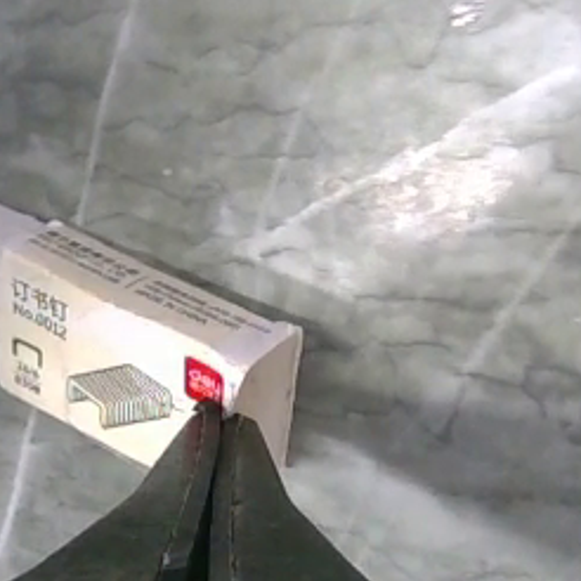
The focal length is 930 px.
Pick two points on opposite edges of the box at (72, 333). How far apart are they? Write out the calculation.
True size: about 3.3 cm
Endpoints: (40, 408), (111, 246)
Size in the image = sqrt((111 - 40)^2 + (408 - 246)^2) = 177 px
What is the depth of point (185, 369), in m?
0.146
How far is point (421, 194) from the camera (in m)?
0.133
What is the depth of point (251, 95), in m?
0.142
